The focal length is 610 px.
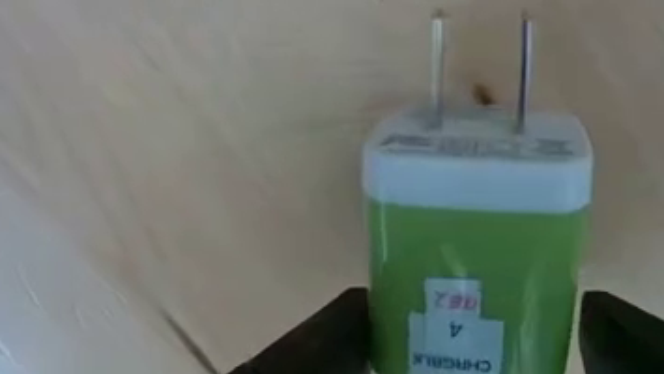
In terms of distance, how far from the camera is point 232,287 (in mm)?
132

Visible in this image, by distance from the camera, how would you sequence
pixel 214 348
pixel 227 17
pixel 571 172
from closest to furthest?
pixel 571 172 < pixel 227 17 < pixel 214 348

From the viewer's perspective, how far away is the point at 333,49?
0.110m

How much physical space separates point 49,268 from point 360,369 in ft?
0.283

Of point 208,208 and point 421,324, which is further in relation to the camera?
point 208,208

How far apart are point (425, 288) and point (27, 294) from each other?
0.104 metres

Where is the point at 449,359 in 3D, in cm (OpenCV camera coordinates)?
(1.8, 2.7, 9.0)

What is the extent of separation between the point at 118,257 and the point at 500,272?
0.088 metres

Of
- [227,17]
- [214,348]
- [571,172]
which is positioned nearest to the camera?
[571,172]

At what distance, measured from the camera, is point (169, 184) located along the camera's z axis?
128 mm

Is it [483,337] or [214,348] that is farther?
[214,348]

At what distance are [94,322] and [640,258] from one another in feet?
0.394

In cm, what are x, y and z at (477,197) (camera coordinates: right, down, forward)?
(2.0, 0.1, 8.2)

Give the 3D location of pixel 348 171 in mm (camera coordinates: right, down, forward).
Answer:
(4, -3, 117)

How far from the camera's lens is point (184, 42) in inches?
4.63

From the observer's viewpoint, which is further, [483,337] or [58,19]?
[58,19]

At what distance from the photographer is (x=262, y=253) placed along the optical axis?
0.128m

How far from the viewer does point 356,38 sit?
0.109 meters

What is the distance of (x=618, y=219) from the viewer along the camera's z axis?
0.106 m

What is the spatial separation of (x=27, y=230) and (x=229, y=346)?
5.1 centimetres

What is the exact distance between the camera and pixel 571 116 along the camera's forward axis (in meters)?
0.096

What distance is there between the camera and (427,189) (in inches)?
3.29

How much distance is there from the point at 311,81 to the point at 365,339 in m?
0.048
